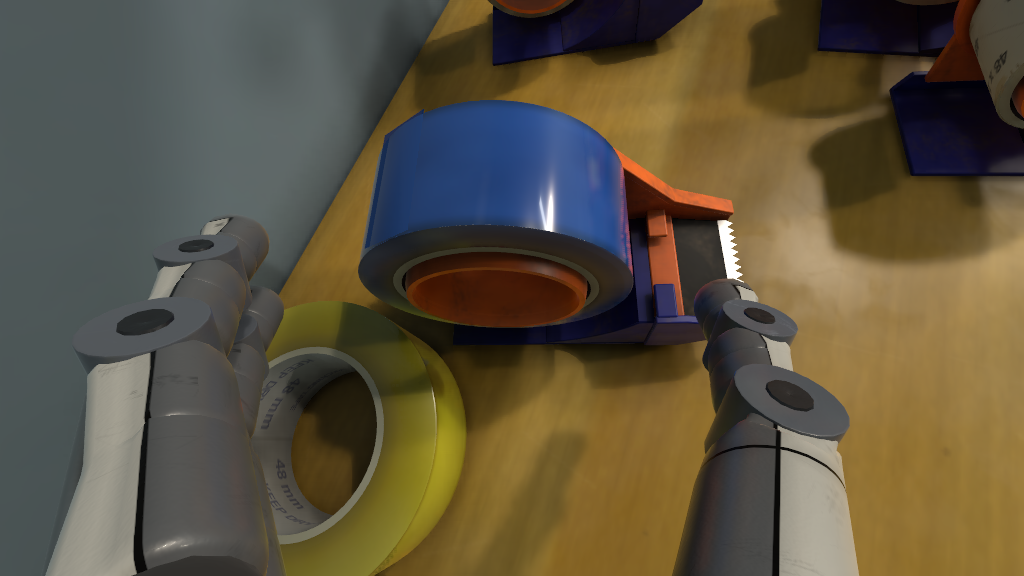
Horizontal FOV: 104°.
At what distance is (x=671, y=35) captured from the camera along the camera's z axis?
29.2cm

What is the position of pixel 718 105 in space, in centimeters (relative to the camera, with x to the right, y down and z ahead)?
(13.5, -11.9, 26.3)

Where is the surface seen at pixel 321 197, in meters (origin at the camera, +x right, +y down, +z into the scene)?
(-0.134, -0.064, 0.282)

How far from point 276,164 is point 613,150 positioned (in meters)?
0.20

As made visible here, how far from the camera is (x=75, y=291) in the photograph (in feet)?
0.56

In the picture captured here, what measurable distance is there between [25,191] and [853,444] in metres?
0.36

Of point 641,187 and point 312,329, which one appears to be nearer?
point 641,187

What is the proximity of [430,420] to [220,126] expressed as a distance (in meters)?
0.18

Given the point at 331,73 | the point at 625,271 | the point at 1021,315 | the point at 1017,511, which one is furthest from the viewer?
the point at 331,73

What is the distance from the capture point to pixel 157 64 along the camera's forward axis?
17.6cm

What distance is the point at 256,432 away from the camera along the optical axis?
0.673 ft

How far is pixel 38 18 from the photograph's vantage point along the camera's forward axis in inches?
5.58

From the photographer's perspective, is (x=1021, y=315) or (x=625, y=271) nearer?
(x=625, y=271)

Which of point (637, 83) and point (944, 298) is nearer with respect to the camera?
point (944, 298)

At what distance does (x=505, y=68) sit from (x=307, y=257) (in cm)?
20.2

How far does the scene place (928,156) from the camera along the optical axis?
224 millimetres

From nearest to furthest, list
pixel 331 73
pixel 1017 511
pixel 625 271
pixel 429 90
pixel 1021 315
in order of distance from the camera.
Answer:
pixel 625 271 → pixel 1017 511 → pixel 1021 315 → pixel 331 73 → pixel 429 90

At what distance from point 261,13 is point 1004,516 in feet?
1.36

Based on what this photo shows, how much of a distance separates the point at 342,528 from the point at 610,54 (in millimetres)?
331

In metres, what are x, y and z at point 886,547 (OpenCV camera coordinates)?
(0.158, 0.109, 0.169)

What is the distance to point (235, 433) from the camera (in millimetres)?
54

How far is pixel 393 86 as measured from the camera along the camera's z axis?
0.32m

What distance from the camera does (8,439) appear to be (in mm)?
165
